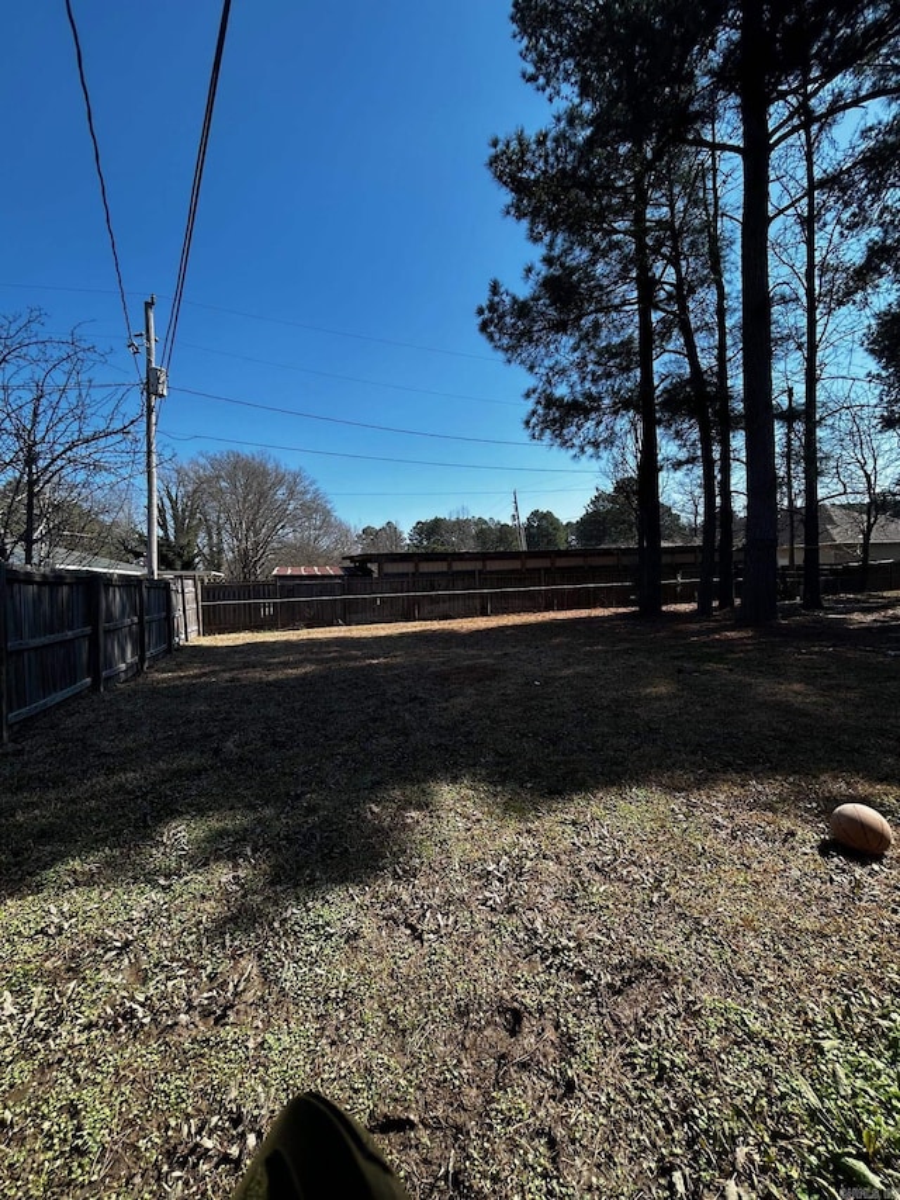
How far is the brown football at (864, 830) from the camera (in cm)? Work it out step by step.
Edges: (828, 832), (893, 832)
Real size ≈ 26.5 cm
Size in pixels = 893 − 828 = 65 px
Focal length ≈ 520 px
Depth = focal length × real size ÷ size in pixels = 520 × 26.5 ÷ 65 = 212.0 cm
